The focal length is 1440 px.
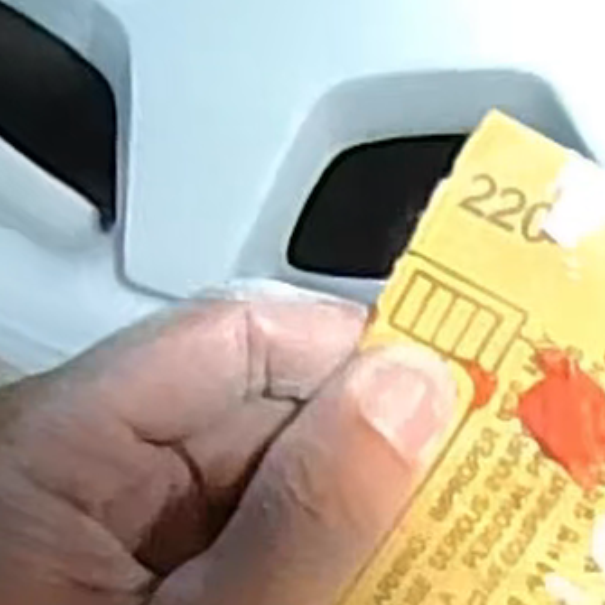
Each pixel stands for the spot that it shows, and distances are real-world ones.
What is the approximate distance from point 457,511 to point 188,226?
11.8 centimetres

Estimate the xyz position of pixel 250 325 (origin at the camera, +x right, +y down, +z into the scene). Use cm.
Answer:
(-0.8, 0.4, 22.9)

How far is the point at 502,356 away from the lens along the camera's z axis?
23.3 centimetres

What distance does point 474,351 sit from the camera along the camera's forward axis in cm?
23.3

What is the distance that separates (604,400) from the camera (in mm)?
230

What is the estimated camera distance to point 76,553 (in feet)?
0.698

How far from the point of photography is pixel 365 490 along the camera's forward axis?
0.715 ft

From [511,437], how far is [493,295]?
2.3 centimetres

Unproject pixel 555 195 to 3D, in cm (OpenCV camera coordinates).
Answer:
(3.9, -1.6, 22.6)

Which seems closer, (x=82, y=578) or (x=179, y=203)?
(x=82, y=578)

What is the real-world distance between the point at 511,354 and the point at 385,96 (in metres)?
0.099

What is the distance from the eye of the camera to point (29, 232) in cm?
34.9

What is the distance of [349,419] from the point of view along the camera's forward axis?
22.4cm

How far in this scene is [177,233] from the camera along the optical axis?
12.74 inches

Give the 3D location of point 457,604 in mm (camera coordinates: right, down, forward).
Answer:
(24, 47, 221)

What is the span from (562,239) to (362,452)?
0.149 ft

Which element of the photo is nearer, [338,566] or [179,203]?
[338,566]

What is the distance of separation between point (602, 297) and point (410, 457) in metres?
0.039

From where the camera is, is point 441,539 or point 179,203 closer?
point 441,539

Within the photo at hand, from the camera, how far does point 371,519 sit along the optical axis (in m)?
0.218

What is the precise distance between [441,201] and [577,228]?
2.1 centimetres
